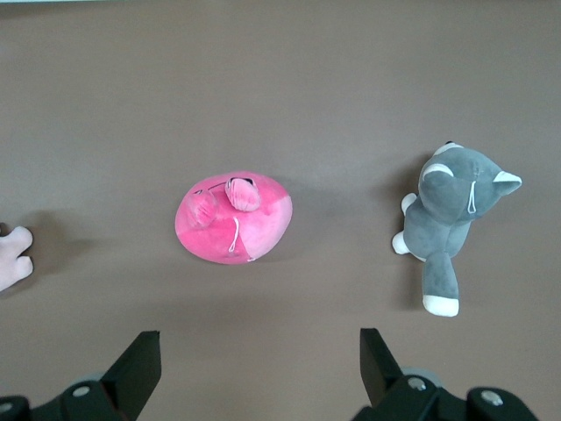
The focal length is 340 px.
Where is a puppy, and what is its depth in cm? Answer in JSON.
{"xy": [14, 256], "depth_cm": 59.3}
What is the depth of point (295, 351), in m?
0.632
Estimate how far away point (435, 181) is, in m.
0.482
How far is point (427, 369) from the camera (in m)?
0.630
